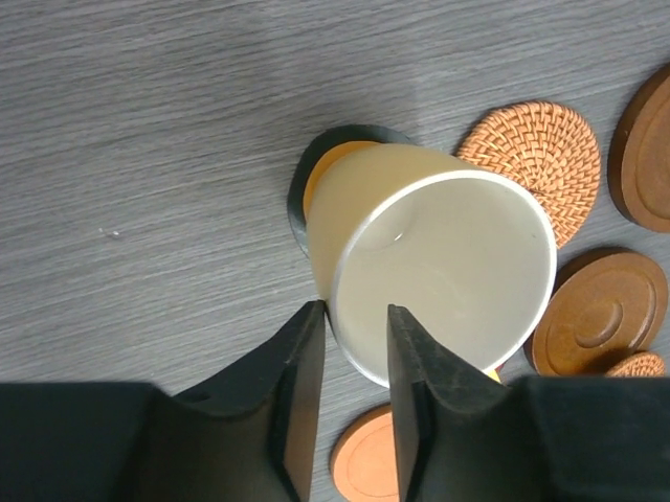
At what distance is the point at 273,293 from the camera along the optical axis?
25.1cm

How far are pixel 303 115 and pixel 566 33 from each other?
145mm

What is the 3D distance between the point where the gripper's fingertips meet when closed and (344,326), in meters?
0.007

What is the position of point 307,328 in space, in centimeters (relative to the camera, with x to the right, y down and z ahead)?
(-0.7, 1.9, 11.1)

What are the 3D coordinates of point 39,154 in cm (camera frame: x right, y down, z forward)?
(-12.8, -4.2, 20.2)

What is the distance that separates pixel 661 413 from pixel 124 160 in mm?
221

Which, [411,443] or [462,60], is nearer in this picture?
[411,443]

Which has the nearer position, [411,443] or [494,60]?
[411,443]

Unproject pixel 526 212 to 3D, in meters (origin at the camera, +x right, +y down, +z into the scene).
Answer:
(0.062, -0.012, 0.144)

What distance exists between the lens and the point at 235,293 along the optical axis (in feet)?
0.808

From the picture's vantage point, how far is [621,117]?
0.831 ft

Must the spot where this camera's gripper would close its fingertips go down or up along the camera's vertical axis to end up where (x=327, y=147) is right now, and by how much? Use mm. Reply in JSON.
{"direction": "up", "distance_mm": 69}

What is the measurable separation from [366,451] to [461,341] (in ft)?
0.556

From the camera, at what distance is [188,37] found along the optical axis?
19.5 cm

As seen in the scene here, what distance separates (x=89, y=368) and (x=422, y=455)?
9.04 inches

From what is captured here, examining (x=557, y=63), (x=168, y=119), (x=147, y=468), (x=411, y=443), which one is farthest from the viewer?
(x=557, y=63)

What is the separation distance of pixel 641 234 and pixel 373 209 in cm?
25.6

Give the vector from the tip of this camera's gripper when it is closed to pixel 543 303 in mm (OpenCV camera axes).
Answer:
(68, 0, 6)

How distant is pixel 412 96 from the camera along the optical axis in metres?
0.225

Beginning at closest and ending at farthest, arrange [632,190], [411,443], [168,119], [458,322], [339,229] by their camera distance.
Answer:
[411,443], [339,229], [458,322], [168,119], [632,190]

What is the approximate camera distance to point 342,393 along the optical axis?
28.9 centimetres

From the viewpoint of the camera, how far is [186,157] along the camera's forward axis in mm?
214

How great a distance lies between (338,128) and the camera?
0.727 feet

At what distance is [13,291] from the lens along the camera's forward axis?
0.729 ft

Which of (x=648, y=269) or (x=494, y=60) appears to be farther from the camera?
(x=648, y=269)

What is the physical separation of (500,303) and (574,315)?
0.164 meters

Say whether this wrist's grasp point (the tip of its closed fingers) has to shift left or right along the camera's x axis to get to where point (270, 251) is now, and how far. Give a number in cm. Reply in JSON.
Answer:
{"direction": "left", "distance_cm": 3.9}
